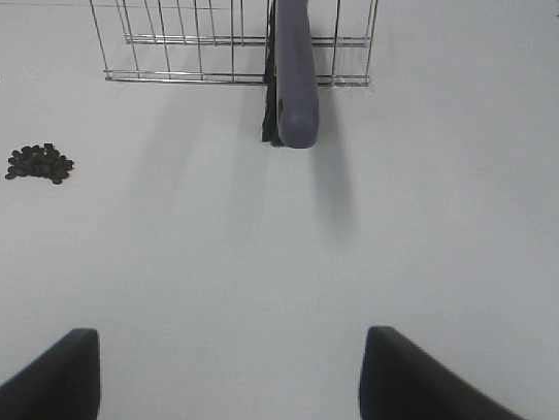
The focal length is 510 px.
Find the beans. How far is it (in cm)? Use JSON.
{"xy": [40, 163], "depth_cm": 51.0}
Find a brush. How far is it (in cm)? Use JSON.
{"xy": [295, 76], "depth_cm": 34.8}
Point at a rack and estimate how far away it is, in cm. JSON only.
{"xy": [188, 46], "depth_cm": 63.5}
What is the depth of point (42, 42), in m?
0.657
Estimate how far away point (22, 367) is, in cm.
37.5
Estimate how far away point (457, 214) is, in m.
0.445
